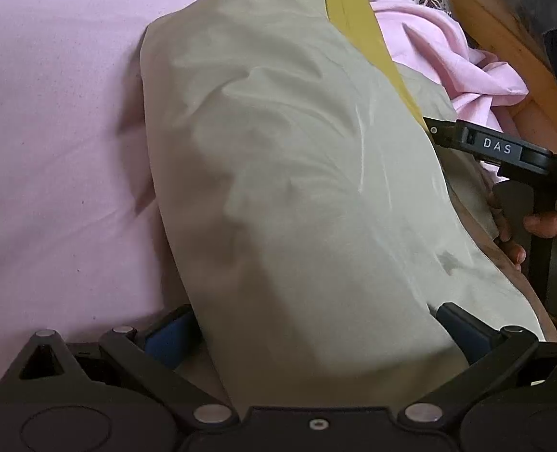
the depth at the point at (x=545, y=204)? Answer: 22.7 centimetres
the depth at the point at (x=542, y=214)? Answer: 22.6 centimetres
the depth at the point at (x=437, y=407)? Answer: 5.8 centimetres
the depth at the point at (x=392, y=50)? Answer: 32.3 centimetres
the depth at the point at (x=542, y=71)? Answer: 38.2 centimetres
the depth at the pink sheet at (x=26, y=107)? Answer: 14.2 centimetres
